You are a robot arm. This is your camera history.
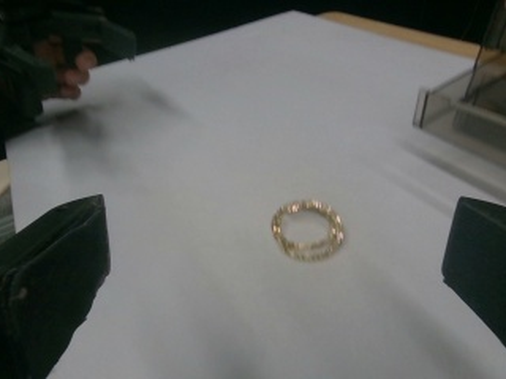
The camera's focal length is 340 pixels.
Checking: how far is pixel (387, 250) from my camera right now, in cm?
Looks like 21.8 centimeters.
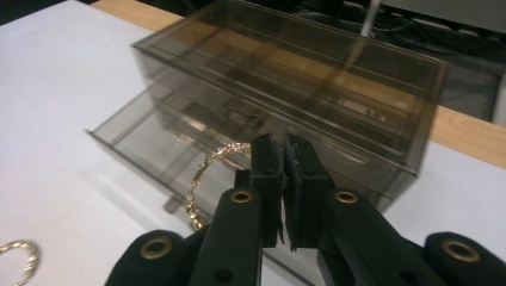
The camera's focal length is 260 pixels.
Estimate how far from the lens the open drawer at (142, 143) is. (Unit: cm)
Roughly 28.8 centimeters.
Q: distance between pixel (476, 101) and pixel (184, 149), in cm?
Somewhere around 149.8 centimeters.
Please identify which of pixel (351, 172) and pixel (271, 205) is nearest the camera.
Pixel (271, 205), by the look of it.
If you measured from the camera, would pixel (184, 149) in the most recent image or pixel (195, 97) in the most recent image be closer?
Looks like pixel (195, 97) in the most recent image.
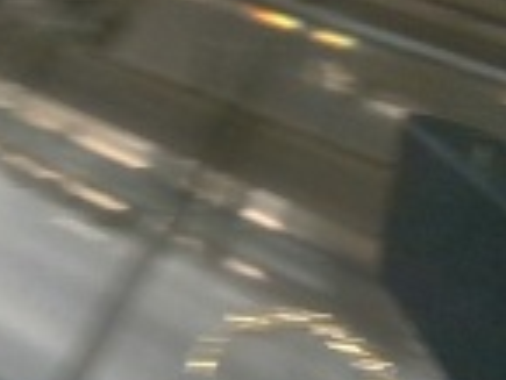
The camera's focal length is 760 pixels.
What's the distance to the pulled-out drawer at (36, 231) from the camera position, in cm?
Close to 21.8 centimeters.
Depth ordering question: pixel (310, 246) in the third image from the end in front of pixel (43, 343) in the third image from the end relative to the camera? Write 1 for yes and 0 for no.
0
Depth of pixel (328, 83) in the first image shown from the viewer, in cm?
Pixel (328, 83) in the first image shown sits about 40.1 centimeters away.
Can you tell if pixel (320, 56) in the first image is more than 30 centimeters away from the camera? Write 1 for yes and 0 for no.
1
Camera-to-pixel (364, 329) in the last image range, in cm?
The depth is 21.5 centimeters.
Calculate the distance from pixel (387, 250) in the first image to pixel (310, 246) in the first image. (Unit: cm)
I get 4.8 centimeters.
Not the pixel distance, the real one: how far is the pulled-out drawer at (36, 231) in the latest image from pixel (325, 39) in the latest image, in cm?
It comes to 11.5 centimeters.
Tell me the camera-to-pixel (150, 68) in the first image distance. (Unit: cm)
Pixel (150, 68) in the first image sits about 48.7 centimeters away.
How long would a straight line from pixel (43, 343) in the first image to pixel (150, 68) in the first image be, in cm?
48.4 centimeters
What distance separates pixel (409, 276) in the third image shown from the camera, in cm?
I'd say 10.1 centimeters.
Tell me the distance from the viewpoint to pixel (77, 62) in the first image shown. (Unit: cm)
That's 33.4 centimeters.
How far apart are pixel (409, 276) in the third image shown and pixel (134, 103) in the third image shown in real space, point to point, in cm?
Straight line: 10.2 centimeters.
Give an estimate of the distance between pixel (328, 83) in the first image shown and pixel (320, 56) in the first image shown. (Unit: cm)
Best guess: 8.3 centimeters.
